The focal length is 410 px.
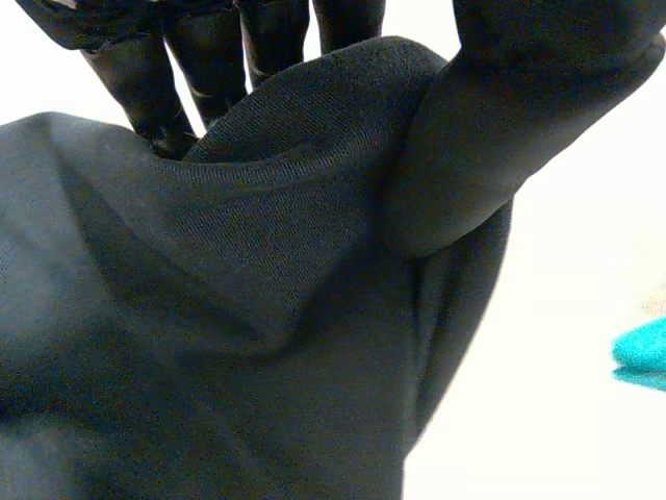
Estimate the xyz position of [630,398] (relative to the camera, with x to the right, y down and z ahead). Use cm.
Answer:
(41.1, 20.1, 56.2)

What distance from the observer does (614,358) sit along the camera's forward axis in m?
0.612

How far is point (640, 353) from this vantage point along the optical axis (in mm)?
571

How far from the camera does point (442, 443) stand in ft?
2.130

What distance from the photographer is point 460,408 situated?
731 mm

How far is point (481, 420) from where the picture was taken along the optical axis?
26.43 inches

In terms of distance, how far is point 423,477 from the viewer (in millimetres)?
568

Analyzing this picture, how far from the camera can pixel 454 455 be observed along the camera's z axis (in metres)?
0.594

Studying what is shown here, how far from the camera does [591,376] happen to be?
2.160ft

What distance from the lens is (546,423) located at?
0.581m
